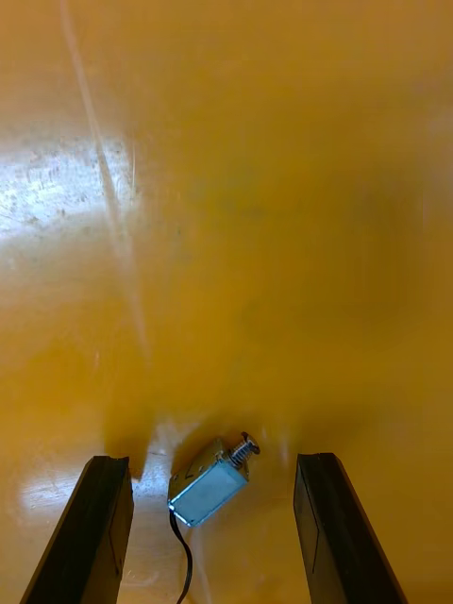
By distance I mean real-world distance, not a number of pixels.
The spot at (190, 512) and the spot at (394, 166) sit about 4 inches from each other.
Relative to the camera, the spot at (414, 110) sits at a depth of 3 inches.
Relative to the camera, the yellow bin at pixel (283, 237) sits at a depth of 4 inches.
Seen from the camera, the spot at (353, 494) lies at a depth of 3 inches.
Of the spot at (394, 166) and the spot at (393, 496), the more distant from the viewpoint is the spot at (393, 496).
The z-distance from the camera to the spot at (325, 184) is 4 inches.
The camera depth at the spot at (190, 512) is 4 inches.
